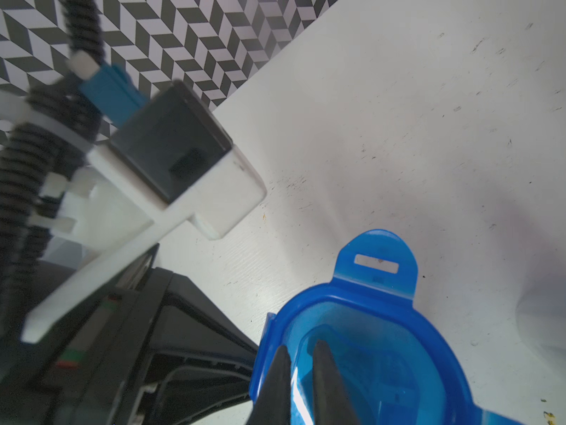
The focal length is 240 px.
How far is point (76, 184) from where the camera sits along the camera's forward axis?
0.074 meters

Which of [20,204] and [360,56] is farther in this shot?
[360,56]

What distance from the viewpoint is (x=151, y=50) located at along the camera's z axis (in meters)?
0.342

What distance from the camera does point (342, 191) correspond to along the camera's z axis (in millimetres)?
260

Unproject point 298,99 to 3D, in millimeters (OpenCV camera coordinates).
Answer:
(22, -140, 322)

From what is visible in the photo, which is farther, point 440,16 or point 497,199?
point 440,16

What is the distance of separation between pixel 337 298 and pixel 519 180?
0.708 ft

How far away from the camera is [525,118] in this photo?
8.37 inches

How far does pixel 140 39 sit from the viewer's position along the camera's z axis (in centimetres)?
32.9

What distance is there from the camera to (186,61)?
1.210 feet

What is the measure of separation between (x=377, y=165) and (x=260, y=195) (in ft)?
0.695

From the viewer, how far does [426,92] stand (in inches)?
10.06

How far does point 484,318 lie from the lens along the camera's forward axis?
0.183 metres

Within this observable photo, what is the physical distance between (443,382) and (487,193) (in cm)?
19.1

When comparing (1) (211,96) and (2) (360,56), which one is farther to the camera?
(1) (211,96)

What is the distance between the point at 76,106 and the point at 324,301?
106mm

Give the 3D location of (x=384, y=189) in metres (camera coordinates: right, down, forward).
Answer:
(0.105, -0.022, 0.243)
